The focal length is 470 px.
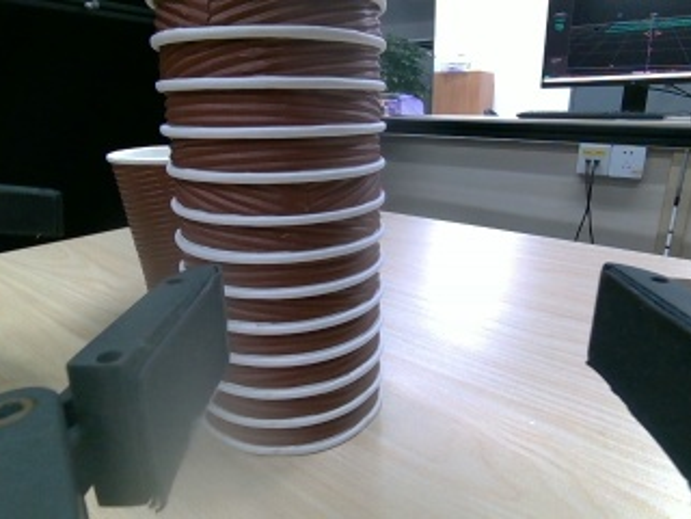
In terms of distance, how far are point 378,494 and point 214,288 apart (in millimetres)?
117

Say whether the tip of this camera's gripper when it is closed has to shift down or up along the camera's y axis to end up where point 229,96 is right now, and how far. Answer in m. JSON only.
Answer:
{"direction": "up", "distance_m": 0.059}

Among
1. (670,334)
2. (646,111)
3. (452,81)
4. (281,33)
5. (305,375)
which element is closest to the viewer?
(670,334)

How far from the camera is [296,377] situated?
0.599 feet

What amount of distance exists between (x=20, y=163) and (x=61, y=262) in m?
0.853

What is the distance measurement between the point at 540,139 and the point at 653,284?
136.0 centimetres

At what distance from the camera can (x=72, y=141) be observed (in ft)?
3.883

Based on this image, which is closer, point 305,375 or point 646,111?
point 305,375

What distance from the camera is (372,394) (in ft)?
0.691

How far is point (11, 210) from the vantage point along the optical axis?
0.801 ft

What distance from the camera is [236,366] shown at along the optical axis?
18.3 cm

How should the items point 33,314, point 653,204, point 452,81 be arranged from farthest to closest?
point 452,81
point 653,204
point 33,314

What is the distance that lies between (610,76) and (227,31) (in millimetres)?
1727

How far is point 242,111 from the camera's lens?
153mm

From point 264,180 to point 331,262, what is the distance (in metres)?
0.039

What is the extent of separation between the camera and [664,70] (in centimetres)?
140.3

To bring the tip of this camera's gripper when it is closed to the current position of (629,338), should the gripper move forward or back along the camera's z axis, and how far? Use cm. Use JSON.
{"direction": "back", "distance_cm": 3.1}

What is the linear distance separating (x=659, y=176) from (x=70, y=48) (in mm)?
1516

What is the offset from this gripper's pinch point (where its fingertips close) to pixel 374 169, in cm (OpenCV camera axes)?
(-0.3, -4.1, 6.7)

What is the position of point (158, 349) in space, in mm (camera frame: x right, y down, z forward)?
(-28, 14, 72)

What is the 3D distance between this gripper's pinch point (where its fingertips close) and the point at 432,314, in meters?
0.214

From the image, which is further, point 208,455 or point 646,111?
point 646,111

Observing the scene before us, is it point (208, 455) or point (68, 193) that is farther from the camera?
point (68, 193)

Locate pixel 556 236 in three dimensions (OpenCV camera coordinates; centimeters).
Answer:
(64.8, -7.0, 141.0)

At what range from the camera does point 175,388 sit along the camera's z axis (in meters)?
0.078

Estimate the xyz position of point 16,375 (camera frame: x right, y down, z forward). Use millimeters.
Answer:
(-178, 63, 262)

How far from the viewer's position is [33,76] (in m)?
1.098
